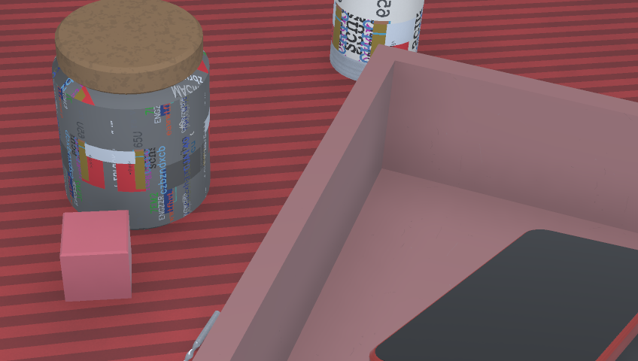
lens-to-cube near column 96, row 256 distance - 487 mm
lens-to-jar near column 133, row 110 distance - 494 mm
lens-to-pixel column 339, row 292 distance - 516 mm
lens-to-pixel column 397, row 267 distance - 533 mm
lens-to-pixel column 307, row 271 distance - 473 mm
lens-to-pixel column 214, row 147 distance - 607 mm
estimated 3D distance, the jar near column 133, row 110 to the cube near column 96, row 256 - 70 mm
